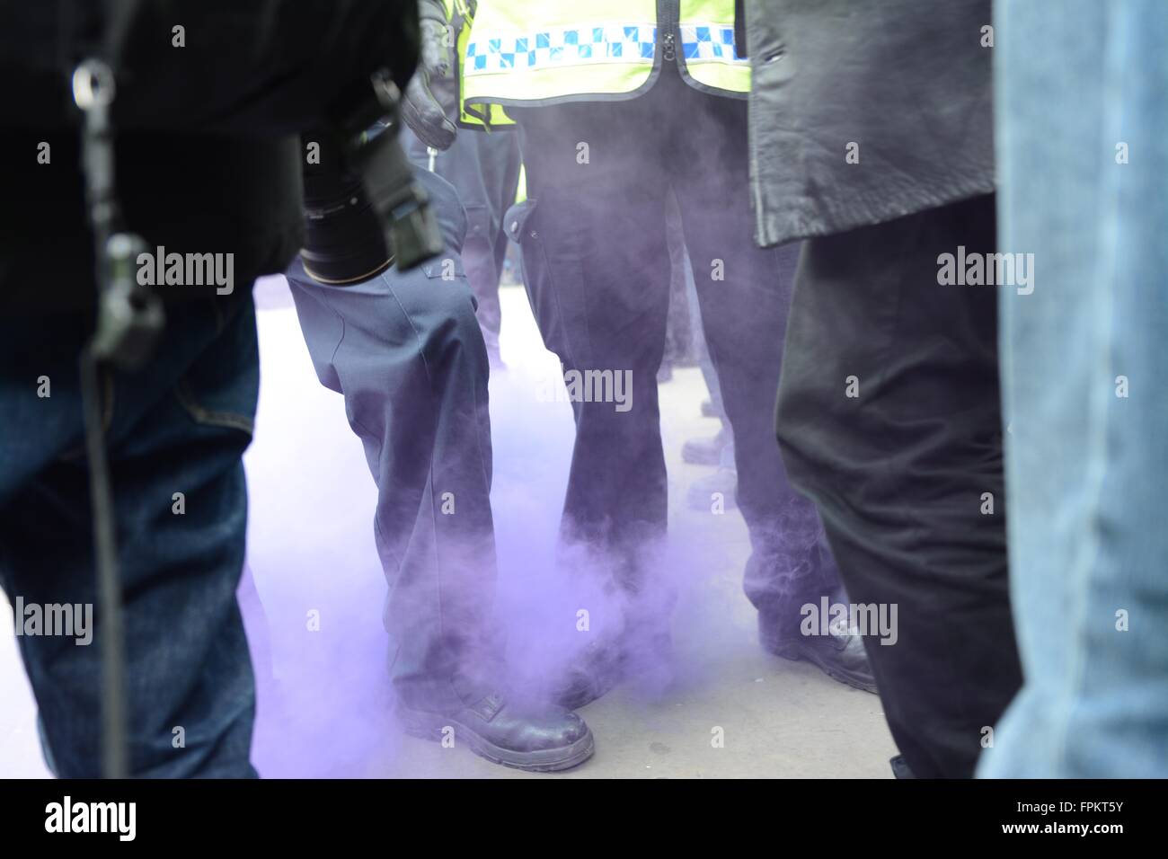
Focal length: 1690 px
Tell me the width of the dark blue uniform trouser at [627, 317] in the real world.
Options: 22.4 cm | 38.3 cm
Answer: 38.3 cm
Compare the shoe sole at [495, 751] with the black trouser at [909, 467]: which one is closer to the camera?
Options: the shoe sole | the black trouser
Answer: the black trouser
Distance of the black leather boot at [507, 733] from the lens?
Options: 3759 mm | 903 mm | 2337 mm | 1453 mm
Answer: 2337 mm
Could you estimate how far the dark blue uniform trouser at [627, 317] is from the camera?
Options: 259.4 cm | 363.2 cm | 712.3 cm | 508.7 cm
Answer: 259.4 cm
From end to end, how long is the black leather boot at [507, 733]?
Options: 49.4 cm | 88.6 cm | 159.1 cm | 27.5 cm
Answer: 27.5 cm
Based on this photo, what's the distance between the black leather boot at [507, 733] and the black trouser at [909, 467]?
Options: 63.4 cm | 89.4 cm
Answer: 89.4 cm
